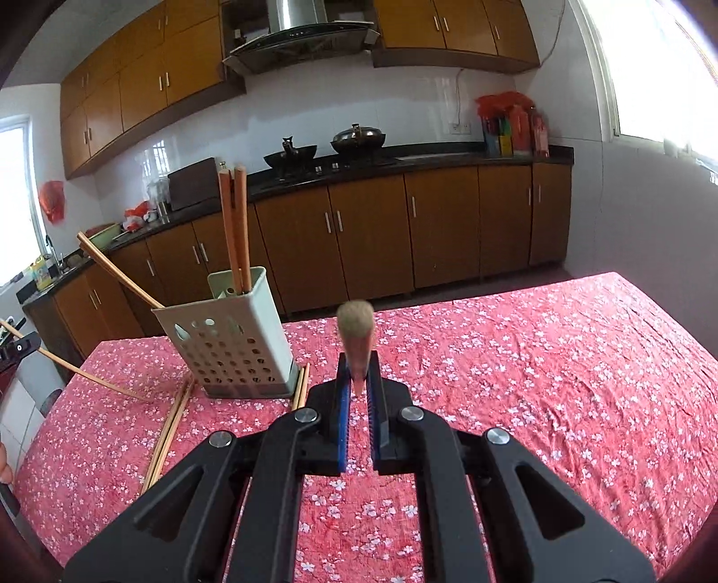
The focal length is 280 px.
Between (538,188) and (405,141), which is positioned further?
(405,141)

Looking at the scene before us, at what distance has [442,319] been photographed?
1.289 feet

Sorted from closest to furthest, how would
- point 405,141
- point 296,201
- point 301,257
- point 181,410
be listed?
point 181,410 < point 296,201 < point 301,257 < point 405,141

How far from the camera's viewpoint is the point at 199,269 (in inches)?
54.73

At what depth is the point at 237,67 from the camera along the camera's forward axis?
1.145 m

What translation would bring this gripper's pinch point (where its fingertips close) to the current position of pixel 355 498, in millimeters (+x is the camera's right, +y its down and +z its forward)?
(-3, 138, 56)

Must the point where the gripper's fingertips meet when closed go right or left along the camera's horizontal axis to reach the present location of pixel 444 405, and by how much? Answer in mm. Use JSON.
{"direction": "right", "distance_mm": 89}

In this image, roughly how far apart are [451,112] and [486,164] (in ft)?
2.232

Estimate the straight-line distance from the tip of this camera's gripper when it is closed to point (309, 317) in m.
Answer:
1.516

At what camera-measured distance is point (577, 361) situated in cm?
26.0

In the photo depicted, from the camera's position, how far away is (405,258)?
148.8cm

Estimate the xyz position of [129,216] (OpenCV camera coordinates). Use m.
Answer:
(-1.763, -0.580, 1.538)

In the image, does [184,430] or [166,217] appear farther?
[166,217]

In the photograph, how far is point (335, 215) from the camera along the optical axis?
134.2 cm

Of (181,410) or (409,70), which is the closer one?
(181,410)

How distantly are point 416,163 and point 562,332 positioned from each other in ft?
3.967

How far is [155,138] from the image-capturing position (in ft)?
4.777

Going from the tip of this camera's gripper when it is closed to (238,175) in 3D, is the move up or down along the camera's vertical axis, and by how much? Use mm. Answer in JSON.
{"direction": "up", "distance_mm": 108}

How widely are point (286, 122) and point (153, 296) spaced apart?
4.726 ft

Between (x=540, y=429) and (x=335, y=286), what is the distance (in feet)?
4.514

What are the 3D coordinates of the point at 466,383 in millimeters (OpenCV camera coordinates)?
(121, 103, 281)

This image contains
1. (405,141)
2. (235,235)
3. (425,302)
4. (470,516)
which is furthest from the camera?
(405,141)

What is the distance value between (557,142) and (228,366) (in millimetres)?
2113

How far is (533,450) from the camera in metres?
0.186

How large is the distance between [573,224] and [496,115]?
0.914 meters

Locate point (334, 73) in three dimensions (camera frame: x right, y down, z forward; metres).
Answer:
(-0.156, -1.456, 1.427)

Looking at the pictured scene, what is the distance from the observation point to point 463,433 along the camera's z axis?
7.2 cm
